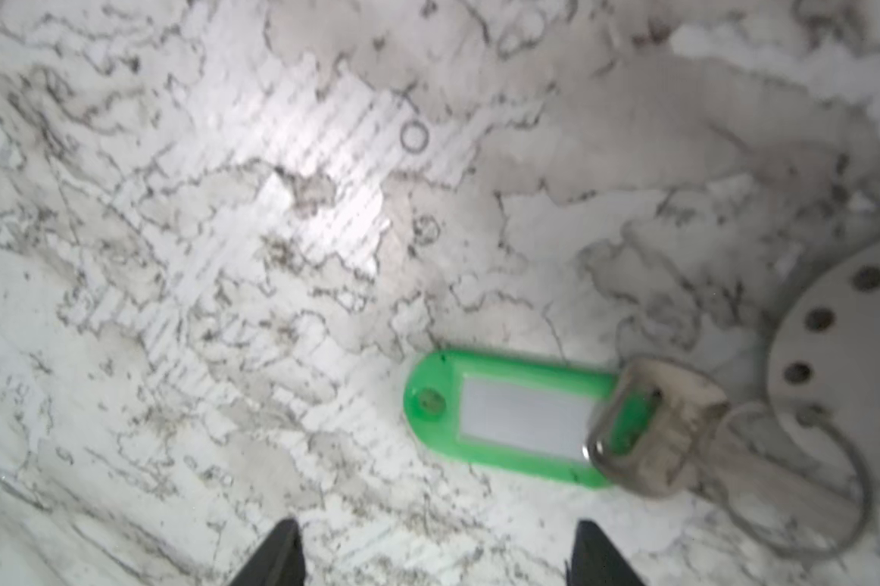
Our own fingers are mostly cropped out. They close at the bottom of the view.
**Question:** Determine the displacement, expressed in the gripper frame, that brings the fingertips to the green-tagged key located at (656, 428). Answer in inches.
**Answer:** right 1.6 inches, up 0.8 inches, forward 0.3 inches

